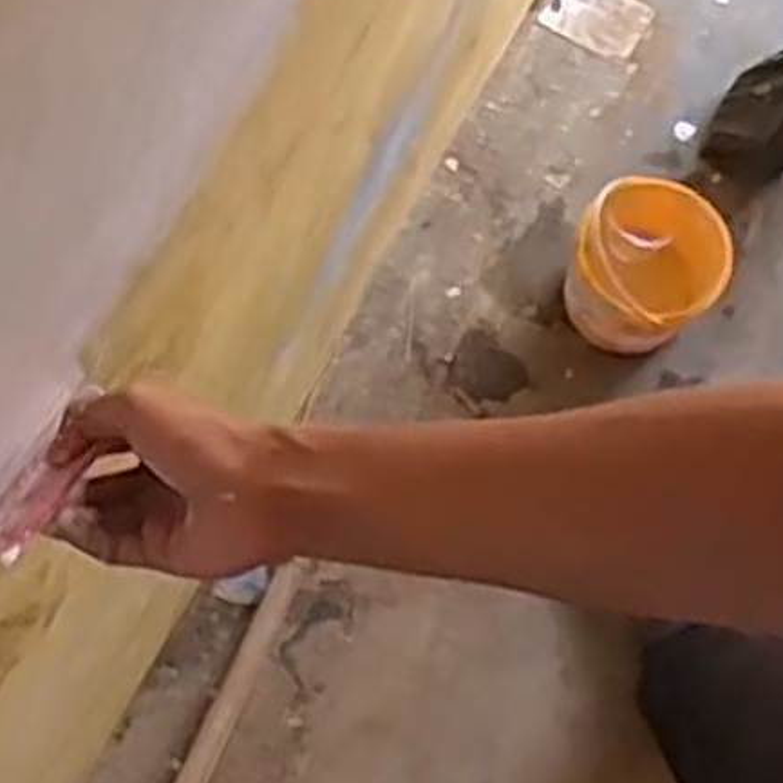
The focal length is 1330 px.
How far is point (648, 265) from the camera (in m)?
1.393
